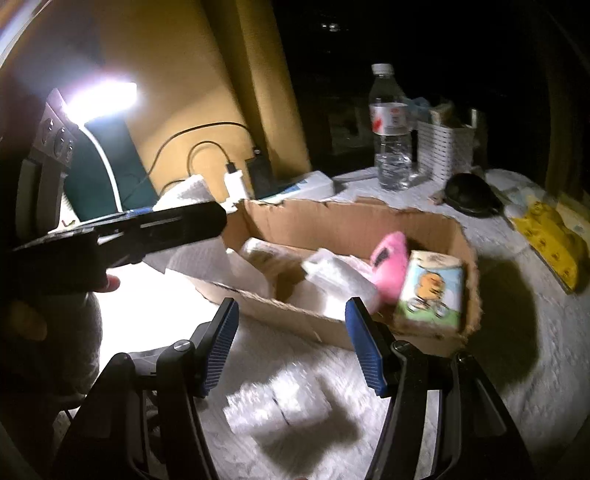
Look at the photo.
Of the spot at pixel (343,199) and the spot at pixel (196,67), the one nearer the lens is the spot at pixel (196,67).
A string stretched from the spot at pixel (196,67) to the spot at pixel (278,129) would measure 175 millimeters.
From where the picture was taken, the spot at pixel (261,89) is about 291 millimeters away.
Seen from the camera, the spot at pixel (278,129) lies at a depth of 346 millimeters.
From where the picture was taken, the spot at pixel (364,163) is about 472 millimeters away.
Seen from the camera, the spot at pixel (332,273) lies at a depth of 141 millimeters.
